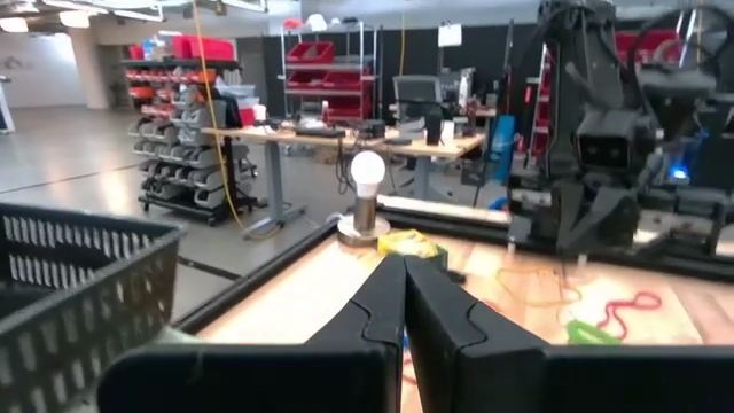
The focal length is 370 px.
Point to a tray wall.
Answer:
(79, 275)

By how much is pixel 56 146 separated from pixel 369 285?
588.1 centimetres

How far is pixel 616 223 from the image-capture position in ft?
1.101

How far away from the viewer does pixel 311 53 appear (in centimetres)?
464.7

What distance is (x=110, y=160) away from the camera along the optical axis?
4.095 metres

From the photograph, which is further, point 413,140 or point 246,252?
point 246,252

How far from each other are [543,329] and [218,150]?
105.44 inches

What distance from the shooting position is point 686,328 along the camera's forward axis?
431 millimetres

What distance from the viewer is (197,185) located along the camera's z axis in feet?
9.153

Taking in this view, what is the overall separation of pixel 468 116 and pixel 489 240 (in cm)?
193.3

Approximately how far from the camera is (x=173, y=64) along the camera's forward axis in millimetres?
2588

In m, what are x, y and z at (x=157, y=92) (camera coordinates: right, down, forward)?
(-1.630, -0.902, 2.829)

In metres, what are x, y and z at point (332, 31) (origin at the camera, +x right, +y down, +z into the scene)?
(-0.469, -2.202, 4.568)

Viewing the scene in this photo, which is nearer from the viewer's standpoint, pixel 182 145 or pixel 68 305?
pixel 68 305

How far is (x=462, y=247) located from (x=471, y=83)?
3.580 metres

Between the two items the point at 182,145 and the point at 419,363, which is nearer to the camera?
the point at 419,363

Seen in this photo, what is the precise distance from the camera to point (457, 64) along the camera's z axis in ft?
12.816

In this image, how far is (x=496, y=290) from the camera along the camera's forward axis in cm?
51.2
